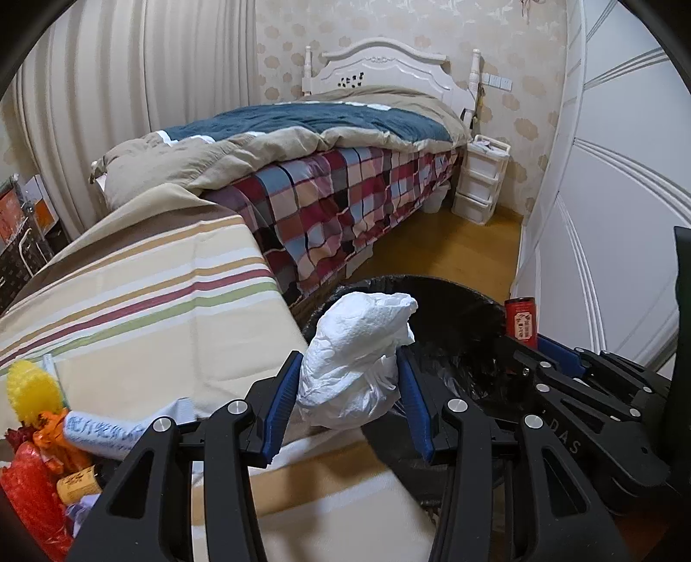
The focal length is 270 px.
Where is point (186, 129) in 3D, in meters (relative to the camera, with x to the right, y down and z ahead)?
(-0.659, -0.659, 0.794)

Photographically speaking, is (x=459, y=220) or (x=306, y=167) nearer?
(x=306, y=167)

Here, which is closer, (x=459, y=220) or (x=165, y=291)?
(x=165, y=291)

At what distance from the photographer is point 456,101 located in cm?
143.3

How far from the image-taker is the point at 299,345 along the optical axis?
0.565 ft

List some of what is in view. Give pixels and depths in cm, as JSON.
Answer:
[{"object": "striped-cloth counter", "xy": [143, 303], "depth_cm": 18.9}, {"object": "crumpled white paper towel wad", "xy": [359, 363], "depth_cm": 10.2}]

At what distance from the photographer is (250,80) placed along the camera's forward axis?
1.712 m

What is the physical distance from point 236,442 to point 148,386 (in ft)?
0.434

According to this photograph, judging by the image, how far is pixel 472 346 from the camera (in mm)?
334

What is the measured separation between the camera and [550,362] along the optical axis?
0.359 ft

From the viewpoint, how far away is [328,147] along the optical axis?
0.595 metres

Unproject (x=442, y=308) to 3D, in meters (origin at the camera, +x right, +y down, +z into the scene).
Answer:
(0.128, 0.024, 0.337)

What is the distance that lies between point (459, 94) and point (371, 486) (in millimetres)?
2125

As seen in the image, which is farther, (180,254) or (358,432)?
(180,254)

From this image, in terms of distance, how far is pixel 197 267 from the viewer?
224 millimetres

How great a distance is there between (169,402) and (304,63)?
2.809 meters

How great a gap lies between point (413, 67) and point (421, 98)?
42.3 centimetres

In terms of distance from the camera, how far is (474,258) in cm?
134.7
